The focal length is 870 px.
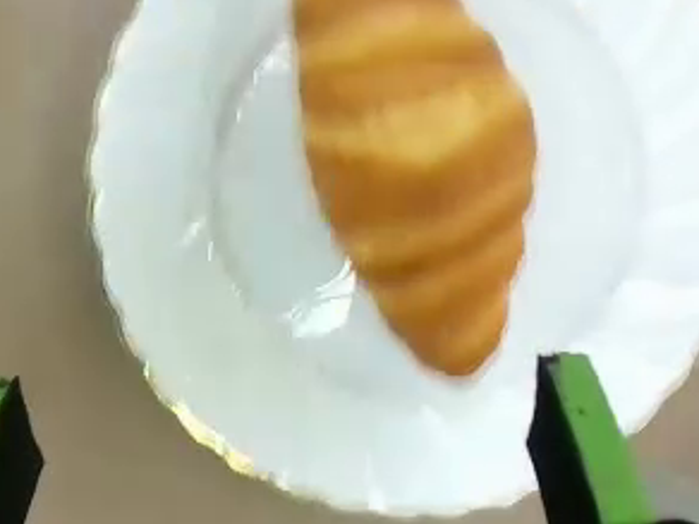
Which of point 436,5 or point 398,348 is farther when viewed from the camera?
point 398,348

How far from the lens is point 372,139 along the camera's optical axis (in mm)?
235

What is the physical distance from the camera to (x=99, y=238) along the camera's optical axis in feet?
0.872

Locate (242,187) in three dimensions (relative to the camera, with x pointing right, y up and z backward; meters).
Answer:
(-0.034, 0.024, -0.276)

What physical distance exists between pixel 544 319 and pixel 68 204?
0.547ft

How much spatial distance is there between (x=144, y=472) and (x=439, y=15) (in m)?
0.187

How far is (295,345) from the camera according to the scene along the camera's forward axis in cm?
28.6

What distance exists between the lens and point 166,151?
0.877 ft

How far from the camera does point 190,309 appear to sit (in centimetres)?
27.8

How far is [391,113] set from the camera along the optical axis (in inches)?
9.18

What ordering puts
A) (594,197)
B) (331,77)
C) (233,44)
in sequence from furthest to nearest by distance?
1. (594,197)
2. (233,44)
3. (331,77)

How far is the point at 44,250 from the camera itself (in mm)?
281

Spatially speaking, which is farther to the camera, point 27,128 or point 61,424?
point 61,424

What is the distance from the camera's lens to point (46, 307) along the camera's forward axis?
28.5 cm

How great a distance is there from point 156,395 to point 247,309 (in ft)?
0.157

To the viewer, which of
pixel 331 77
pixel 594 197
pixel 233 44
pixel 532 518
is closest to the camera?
pixel 331 77

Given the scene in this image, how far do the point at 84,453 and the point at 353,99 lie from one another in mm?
162

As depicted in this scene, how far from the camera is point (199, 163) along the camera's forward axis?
0.271m

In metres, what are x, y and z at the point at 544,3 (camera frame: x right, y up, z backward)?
(0.065, 0.083, -0.270)

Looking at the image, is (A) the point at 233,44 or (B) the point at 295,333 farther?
(B) the point at 295,333

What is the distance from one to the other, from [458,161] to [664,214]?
0.315 feet

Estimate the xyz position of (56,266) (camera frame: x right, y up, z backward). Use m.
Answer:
(-0.099, -0.002, -0.282)

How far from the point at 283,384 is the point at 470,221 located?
88 mm
